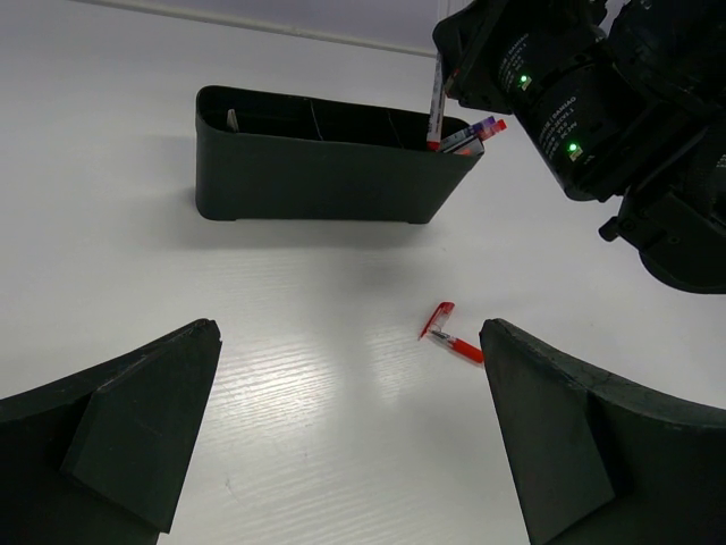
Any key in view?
no
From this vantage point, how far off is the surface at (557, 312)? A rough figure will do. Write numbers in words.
four hundred fifty-three millimetres
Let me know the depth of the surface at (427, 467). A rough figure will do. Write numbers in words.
three hundred seventeen millimetres
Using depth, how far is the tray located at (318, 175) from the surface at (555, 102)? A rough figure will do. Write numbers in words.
one hundred eighty-six millimetres
